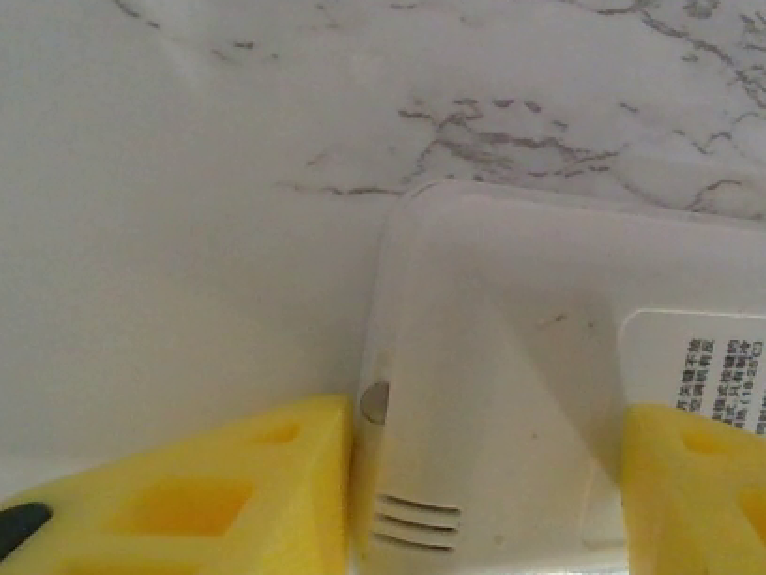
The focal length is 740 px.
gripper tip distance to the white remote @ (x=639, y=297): 0.027 metres
